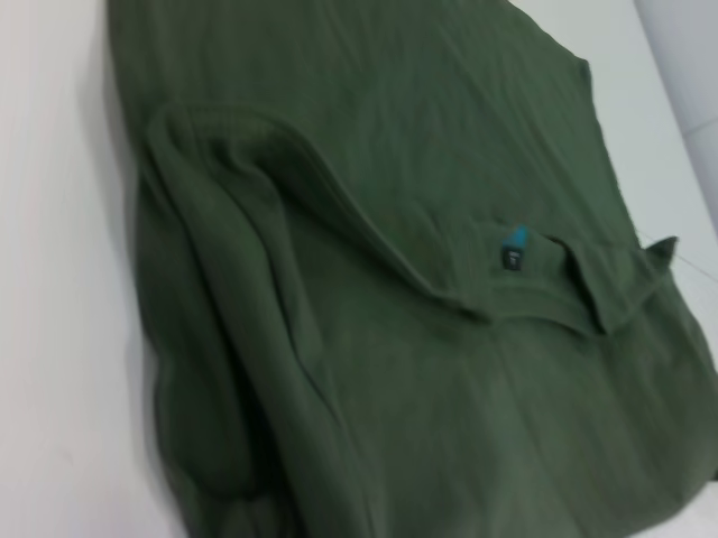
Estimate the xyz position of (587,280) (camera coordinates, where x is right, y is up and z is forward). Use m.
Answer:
(0.164, -0.005, 0.479)

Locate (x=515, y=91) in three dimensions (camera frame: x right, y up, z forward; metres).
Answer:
(0.124, 0.139, 0.522)

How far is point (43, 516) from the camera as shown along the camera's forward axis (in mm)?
176

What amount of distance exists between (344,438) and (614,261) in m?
0.346

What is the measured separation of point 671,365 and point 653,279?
0.077 meters

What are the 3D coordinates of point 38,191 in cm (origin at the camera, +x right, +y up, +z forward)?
(-9.4, 2.5, 20.8)

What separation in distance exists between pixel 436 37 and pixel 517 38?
0.141 meters

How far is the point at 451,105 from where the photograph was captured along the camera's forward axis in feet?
1.426

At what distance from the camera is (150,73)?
0.847 feet

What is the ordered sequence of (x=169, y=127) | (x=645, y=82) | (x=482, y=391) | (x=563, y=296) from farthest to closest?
1. (x=645, y=82)
2. (x=563, y=296)
3. (x=482, y=391)
4. (x=169, y=127)

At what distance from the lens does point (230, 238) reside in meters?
0.243

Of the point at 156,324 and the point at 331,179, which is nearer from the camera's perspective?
the point at 156,324

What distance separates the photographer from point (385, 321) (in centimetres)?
30.3

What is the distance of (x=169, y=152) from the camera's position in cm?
24.1

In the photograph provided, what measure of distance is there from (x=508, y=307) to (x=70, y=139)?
0.829ft

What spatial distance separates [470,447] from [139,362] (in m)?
0.164

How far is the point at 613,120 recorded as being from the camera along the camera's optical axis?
69.7 cm

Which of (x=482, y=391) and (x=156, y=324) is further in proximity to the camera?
(x=482, y=391)

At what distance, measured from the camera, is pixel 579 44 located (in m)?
0.708

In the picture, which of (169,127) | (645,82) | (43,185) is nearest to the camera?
(43,185)

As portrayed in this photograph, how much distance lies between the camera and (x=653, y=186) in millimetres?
721

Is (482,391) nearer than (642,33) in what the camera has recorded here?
Yes

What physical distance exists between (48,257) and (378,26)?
0.265 m
